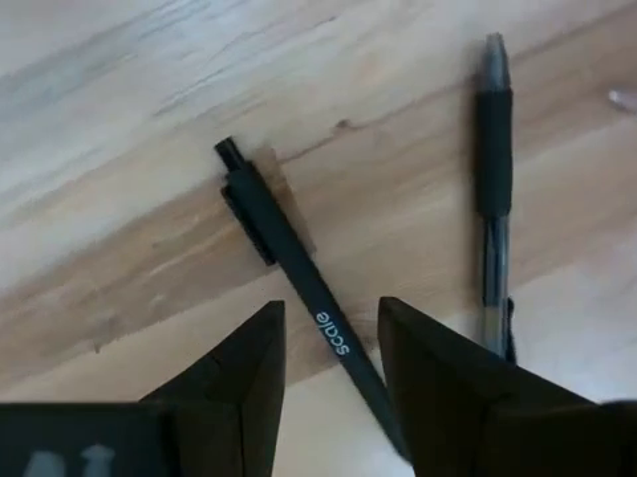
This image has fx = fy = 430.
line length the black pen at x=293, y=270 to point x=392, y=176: 0.045 metres.
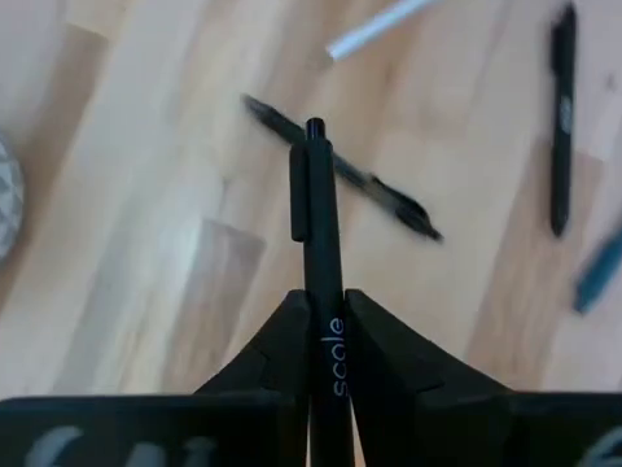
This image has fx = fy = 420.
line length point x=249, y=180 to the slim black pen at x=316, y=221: 0.147 metres.
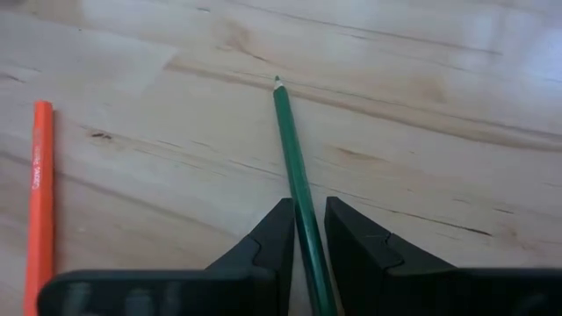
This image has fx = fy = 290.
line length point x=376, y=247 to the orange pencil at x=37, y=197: 0.129 metres.
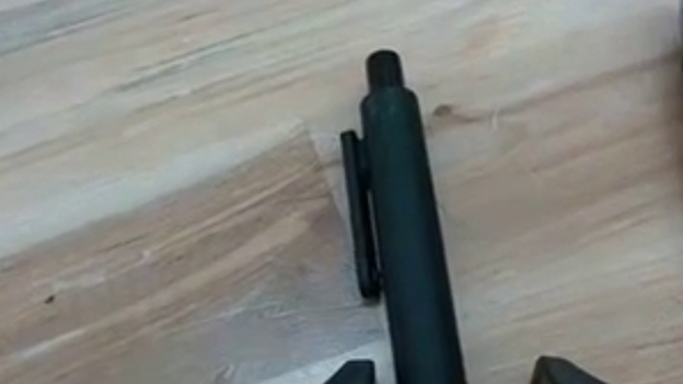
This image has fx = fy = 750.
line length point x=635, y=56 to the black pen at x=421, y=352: 0.069 metres.
